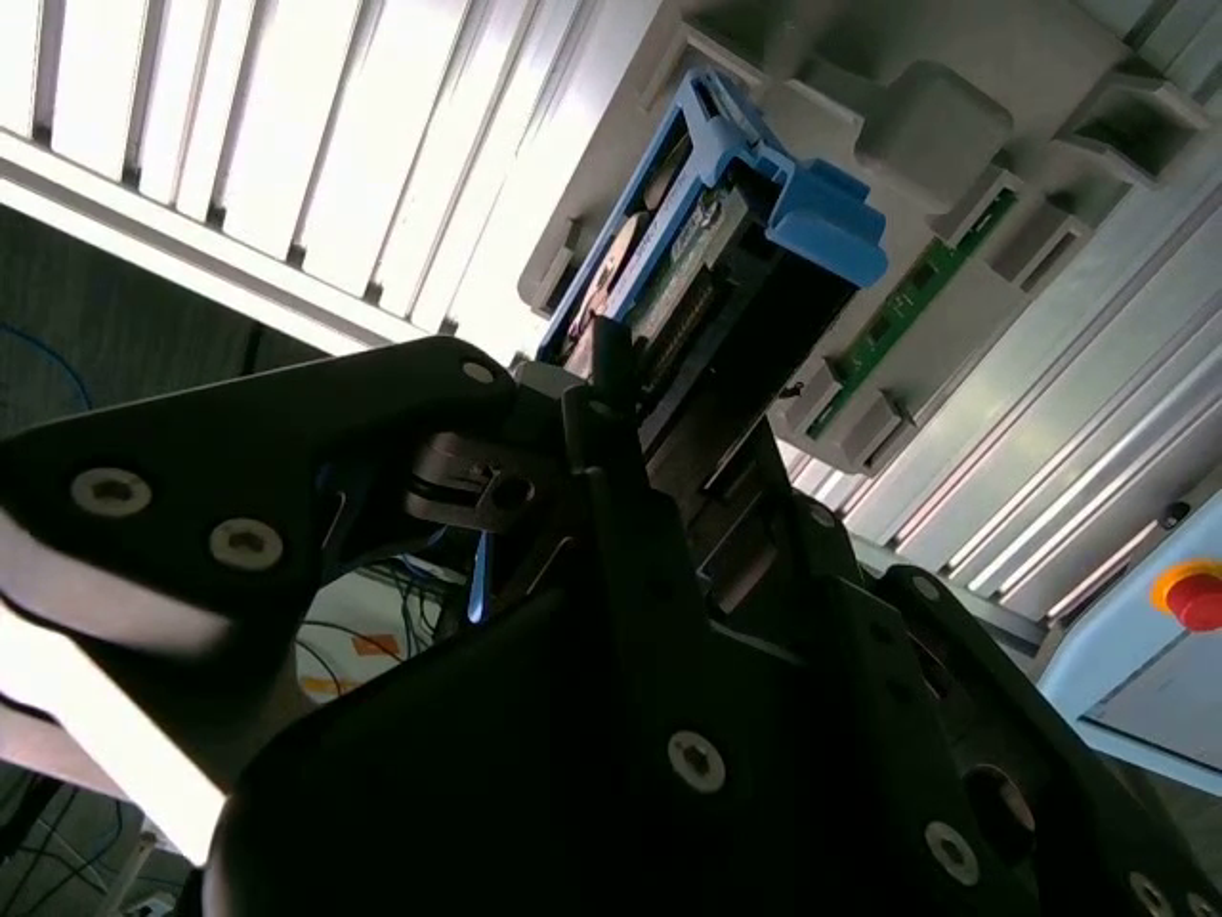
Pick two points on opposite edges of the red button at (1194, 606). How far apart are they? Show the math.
True size ≈ 2.8 cm
Opposite edges: (1194, 575), (1194, 631)
Size in pixels = 631 - 575 = 56 px
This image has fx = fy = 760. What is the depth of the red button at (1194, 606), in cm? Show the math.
Distance from the camera = focal length * true size / size in pixels = 760 * 2.8 / 56 = 38.0 cm
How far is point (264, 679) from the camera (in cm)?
7.1
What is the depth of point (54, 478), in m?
0.066
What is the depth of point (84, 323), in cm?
130.2
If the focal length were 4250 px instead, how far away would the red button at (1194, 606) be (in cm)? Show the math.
Distance from the camera = focal length * true size / size in pixels = 4250 * 2.8 / 56 = 212.5 cm
